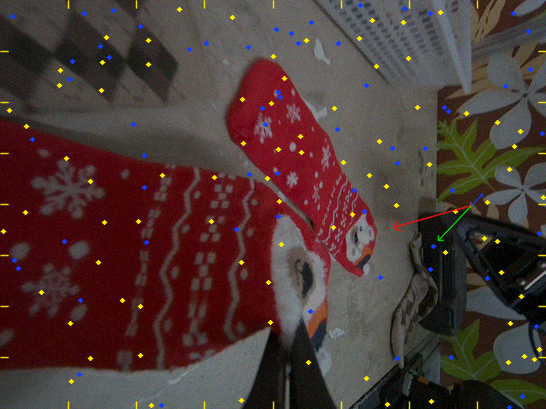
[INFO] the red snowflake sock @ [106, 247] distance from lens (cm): 11
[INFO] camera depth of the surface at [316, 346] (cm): 10
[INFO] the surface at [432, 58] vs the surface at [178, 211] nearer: surface at [178, 211]
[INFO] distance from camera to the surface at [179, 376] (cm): 15
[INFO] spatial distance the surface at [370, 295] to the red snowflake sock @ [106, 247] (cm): 32
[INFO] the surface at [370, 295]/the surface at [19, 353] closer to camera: surface at [19, 353]
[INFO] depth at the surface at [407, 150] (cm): 44
